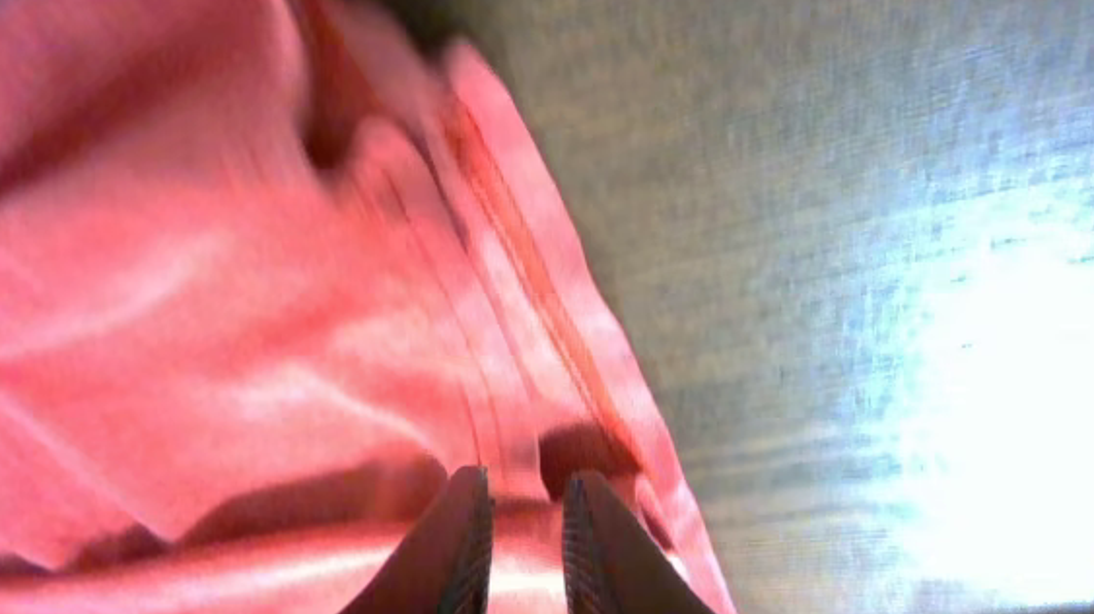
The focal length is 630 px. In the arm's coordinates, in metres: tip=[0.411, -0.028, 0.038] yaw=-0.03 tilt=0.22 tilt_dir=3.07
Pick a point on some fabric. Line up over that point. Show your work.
Fabric: pixel (261, 317)
Going straight down, the gripper lands at: (571, 350)
Gap right in the picture ≈ -0.072 m
Gap up in the picture ≈ 0.002 m
Picture right, in the arm's axes = (cos(yaw), sin(yaw)) = (cos(-0.03), sin(-0.03)) = (1.000, -0.030)
Picture up, in the arm's axes = (-sin(yaw), cos(yaw)) = (0.030, 1.000)
Move = gap right * picture right + gap up * picture up = -0.072 * (1.000, -0.030) + 0.002 * (0.030, 1.000) = (-0.072, 0.004) m
Goal = tip + move = (0.411, -0.028) + (-0.072, 0.004) = (0.339, -0.024) m
Length of the move = sqrt((-0.072)^2 + 0.004^2) = 0.072 m
Lined up before the move (within 0.02 m)? 0.072 >= 0.02, so no
